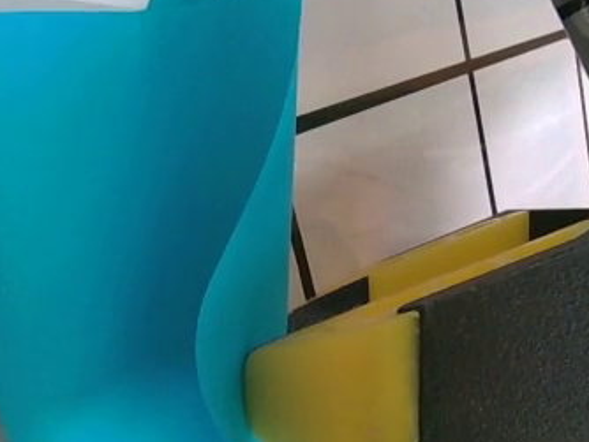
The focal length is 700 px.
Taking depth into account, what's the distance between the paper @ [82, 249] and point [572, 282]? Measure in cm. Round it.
That's roughly 8 cm.
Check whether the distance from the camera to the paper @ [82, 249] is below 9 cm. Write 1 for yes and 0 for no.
0
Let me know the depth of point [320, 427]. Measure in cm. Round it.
The camera is 10 cm from point [320, 427].
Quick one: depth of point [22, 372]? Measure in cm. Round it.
Looks like 11 cm.
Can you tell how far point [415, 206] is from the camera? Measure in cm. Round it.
It's roughly 20 cm from the lens.
